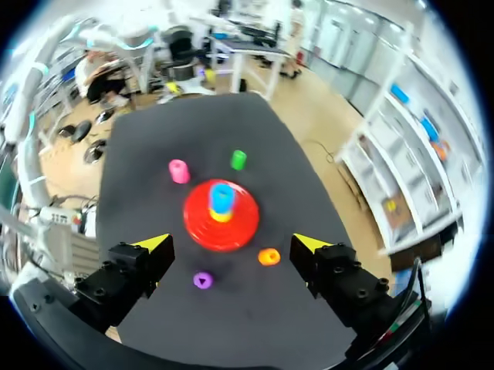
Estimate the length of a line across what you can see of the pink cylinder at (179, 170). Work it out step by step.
Physical span: about 6.1 cm
Edge pixels: (179, 159), (179, 183)
Span in pixels = 183 - 159 = 24 px
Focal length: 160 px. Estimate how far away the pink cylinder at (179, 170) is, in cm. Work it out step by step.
Distance from the camera = focal length * physical span / span in pixels = 160 * 6.1 / 24 = 40.7 cm
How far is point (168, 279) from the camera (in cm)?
29.1
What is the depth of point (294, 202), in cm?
42.1
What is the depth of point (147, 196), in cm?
38.8
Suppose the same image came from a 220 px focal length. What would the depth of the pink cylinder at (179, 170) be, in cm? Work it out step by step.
Distance from the camera = focal length * physical span / span in pixels = 220 * 6.1 / 24 = 55.9 cm
